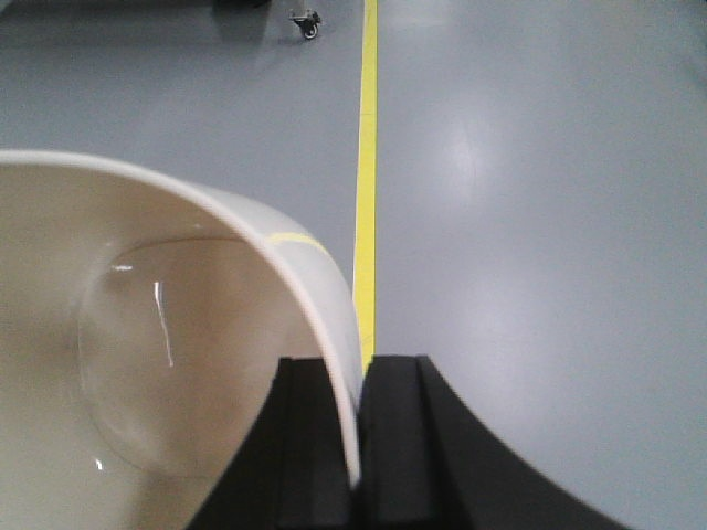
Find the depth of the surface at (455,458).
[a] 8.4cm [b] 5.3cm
a
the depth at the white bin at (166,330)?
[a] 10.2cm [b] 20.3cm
b
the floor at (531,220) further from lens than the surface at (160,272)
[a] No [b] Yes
b
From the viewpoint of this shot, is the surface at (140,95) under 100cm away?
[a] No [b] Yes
a
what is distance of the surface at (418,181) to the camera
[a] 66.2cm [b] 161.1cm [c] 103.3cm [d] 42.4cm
b
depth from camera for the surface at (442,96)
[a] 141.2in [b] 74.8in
b
